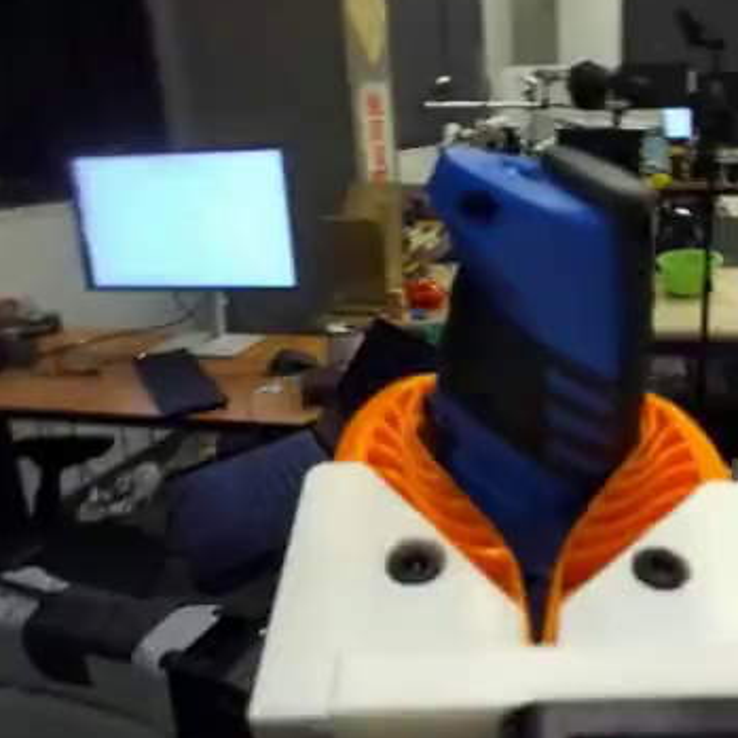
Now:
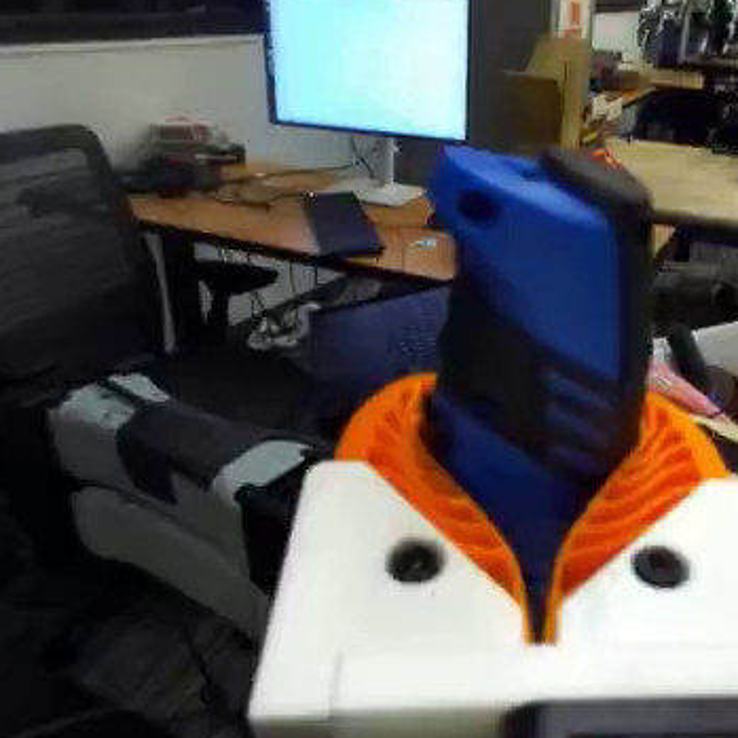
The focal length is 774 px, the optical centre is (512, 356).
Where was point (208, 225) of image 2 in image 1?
[29, 400]
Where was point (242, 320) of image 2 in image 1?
[71, 494]
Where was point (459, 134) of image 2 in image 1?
[288, 280]
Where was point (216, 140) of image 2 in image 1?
[27, 312]
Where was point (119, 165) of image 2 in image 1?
out of view
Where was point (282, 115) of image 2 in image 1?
[100, 280]
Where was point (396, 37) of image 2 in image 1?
[215, 198]
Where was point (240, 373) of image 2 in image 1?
[79, 552]
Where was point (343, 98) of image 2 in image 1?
[166, 259]
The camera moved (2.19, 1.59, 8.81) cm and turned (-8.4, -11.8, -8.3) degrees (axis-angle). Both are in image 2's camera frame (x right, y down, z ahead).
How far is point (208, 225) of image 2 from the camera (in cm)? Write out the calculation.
Match in image 1: (29, 400)
Lens distortion: small
With the camera's turn undone = (29, 400) rotated by (8.4, 11.8, 8.3) degrees = (231, 234)
Disparity in x = 231 - 208 = 23 px
Pixels from centre = 231 - 512 = -281 px
Depth = (focal length × move right - pixels from centre × move ahead) / disparity = (774 × 2.19 - (-281) × 8.81) / 23 = (1695.06 - (-2475.61)) / 23 = 4170.67 / 23 = 181.3 cm
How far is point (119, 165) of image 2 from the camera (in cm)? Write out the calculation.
Match in image 1: out of view, so can't triangulate
Depth ≈ 240.8 cm
